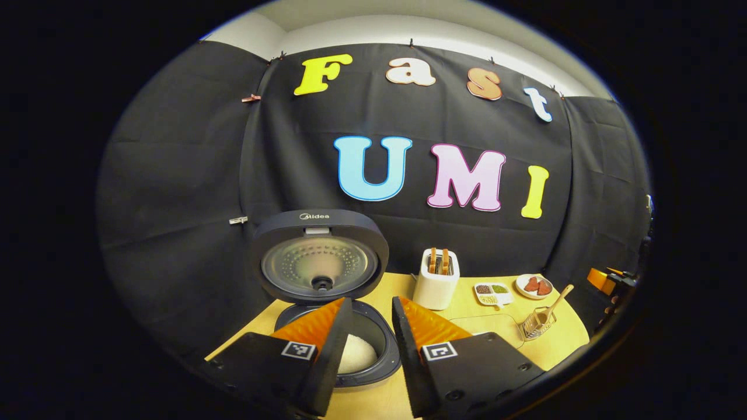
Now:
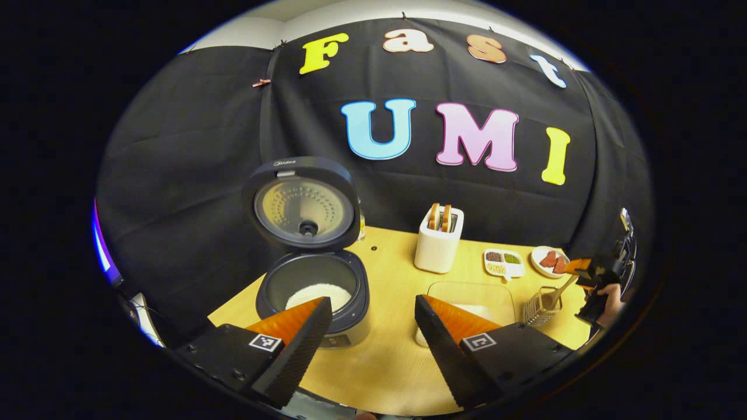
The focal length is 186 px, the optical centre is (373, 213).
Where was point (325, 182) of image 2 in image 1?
[357, 240]
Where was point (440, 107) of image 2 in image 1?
[435, 148]
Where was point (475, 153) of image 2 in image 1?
[464, 195]
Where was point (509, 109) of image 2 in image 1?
[497, 150]
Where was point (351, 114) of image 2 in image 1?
[345, 149]
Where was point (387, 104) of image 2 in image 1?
[384, 141]
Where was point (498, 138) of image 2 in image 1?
[486, 180]
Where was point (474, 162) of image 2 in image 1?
[462, 204]
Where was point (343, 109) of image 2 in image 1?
[336, 143]
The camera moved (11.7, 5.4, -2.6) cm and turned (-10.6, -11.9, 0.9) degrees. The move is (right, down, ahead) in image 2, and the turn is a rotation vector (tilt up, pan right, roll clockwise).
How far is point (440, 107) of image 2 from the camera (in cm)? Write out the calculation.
Match in image 1: (435, 148)
Lens distortion: too large to triangulate
Depth by eye ≈ 59.8 cm
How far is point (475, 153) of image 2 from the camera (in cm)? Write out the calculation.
Match in image 1: (464, 195)
Lens distortion: too large to triangulate
Depth by eye ≈ 62.7 cm
